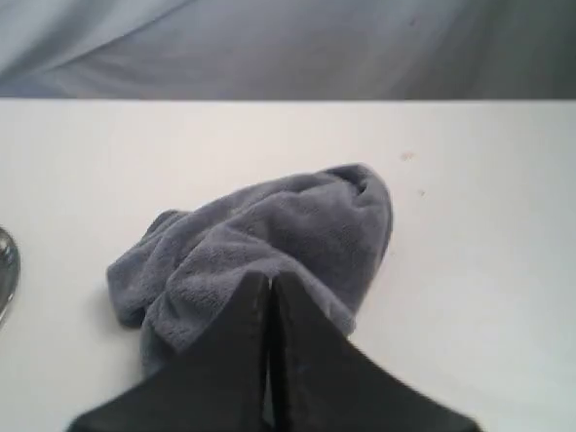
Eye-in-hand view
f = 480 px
What is the fingertip distance to the towel @ (274, 231)?
=> 31.0 cm
